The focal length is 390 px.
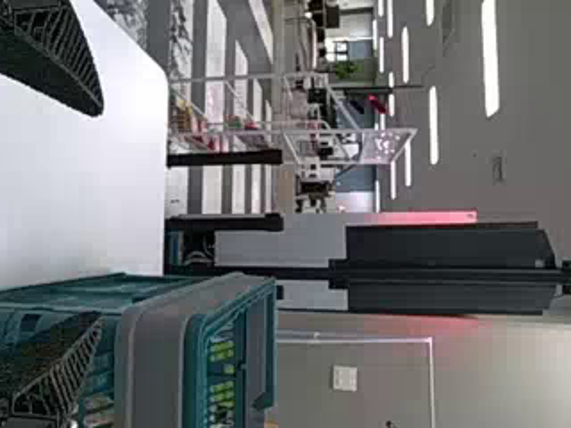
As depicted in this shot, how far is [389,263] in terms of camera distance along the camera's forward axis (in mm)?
1442

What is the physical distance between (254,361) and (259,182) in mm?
5401

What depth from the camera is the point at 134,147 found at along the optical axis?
0.633 m

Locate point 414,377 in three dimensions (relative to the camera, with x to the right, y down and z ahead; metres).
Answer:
(0.688, 0.875, 2.116)

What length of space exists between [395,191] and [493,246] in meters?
5.896

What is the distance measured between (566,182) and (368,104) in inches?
204.60

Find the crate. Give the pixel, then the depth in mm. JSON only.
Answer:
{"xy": [154, 355], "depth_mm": 251}

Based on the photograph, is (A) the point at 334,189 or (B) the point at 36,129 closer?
(B) the point at 36,129

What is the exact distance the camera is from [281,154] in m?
1.772

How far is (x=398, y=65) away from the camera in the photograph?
7.606 m

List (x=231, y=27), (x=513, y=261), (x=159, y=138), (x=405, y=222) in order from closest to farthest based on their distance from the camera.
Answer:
(x=159, y=138), (x=513, y=261), (x=405, y=222), (x=231, y=27)

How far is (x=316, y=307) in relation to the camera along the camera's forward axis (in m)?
2.273

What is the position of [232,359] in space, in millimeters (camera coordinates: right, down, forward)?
(-74, 204, 537)

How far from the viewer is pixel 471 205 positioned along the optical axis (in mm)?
4530

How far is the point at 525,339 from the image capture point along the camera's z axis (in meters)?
2.056

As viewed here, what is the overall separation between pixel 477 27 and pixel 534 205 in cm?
257.6

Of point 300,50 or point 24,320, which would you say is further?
point 300,50

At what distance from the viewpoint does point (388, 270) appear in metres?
1.427
